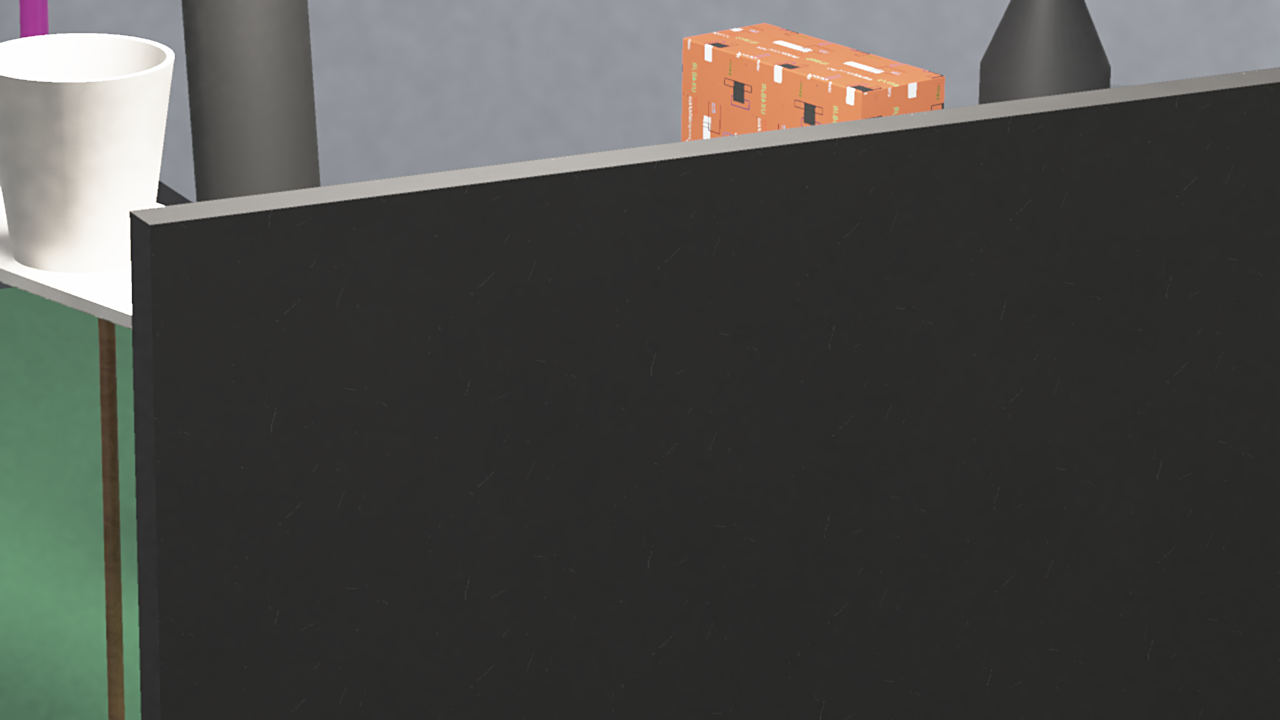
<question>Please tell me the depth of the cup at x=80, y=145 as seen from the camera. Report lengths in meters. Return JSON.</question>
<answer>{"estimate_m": 1.95}</answer>
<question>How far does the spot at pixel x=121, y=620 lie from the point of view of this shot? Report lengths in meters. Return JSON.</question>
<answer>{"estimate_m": 2.08}</answer>
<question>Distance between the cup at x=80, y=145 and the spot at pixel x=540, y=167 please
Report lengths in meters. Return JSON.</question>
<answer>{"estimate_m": 0.33}</answer>
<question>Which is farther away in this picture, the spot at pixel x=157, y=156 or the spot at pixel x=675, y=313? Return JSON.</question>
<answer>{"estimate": "spot at pixel x=157, y=156"}</answer>
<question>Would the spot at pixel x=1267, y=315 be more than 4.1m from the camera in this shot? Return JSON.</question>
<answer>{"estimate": false}</answer>
